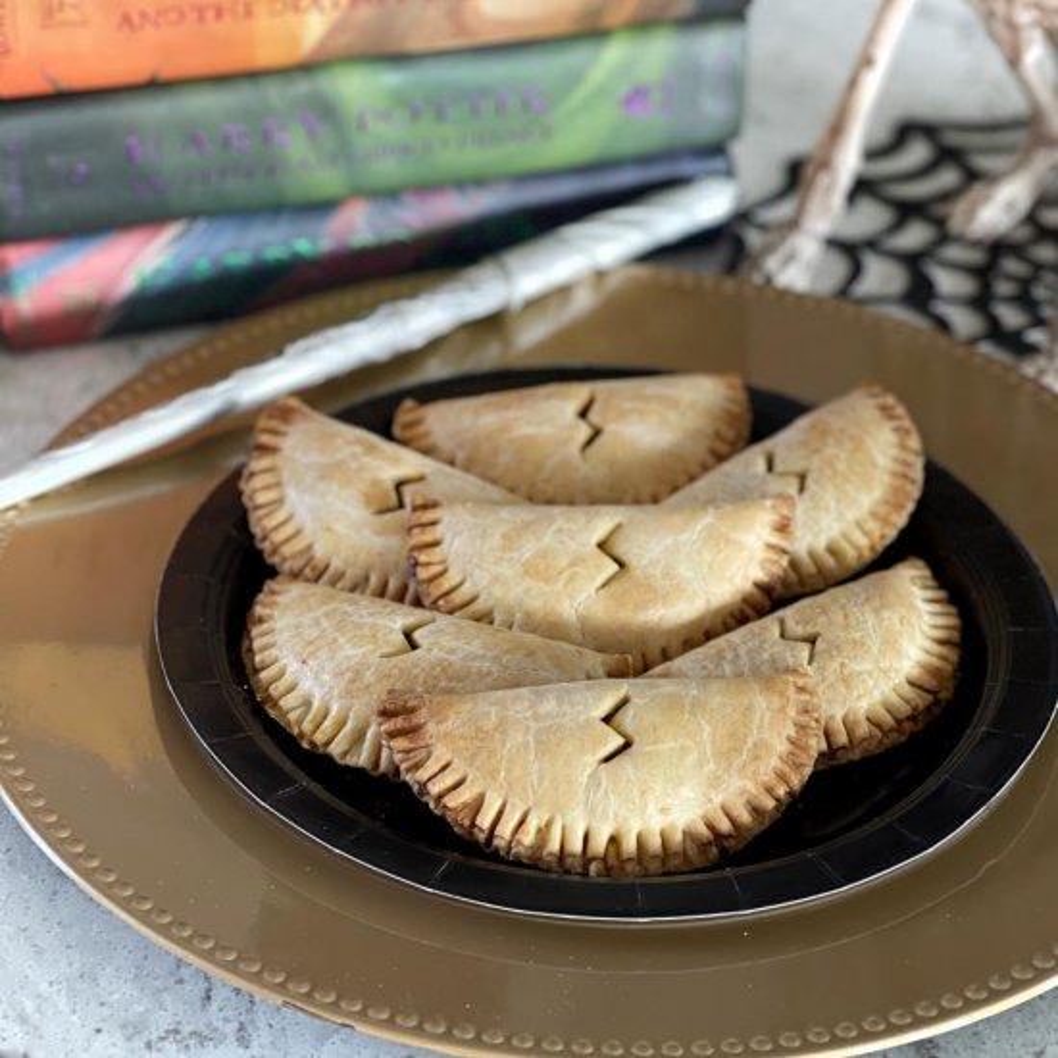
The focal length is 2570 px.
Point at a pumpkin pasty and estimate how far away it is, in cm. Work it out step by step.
Pixel: (610, 766)
Edges: (403, 770), (814, 758)
Apparent size = sqrt((814 - 403)**2 + (770 - 758)**2) = 411 px
True size ~ 10.6 cm
Depth = focal length * true size / apparent size = 2570 * 10.6 / 411 = 66.3 cm
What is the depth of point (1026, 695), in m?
0.701
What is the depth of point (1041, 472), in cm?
81.1
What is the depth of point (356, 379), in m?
0.862
